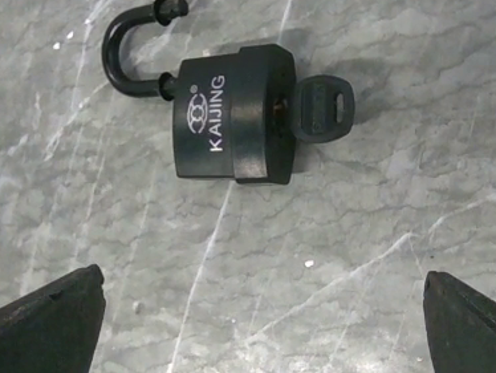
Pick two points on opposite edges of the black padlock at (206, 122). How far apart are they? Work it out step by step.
Real span ≈ 6.2 cm
Endpoints: (180, 177), (244, 46)
Span in the image = √((244 − 180)² + (177 − 46)²) = 146 px
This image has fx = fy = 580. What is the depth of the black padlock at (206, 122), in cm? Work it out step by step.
Depth = focal length × real span ÷ span in the image = 580 × 6.2 ÷ 146 = 24.6 cm
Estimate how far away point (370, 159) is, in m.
0.241
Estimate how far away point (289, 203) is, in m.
0.257
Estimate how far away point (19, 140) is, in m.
0.320
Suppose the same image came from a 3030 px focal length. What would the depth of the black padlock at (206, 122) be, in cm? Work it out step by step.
Depth = focal length × real span ÷ span in the image = 3030 × 6.2 ÷ 146 = 128.7 cm
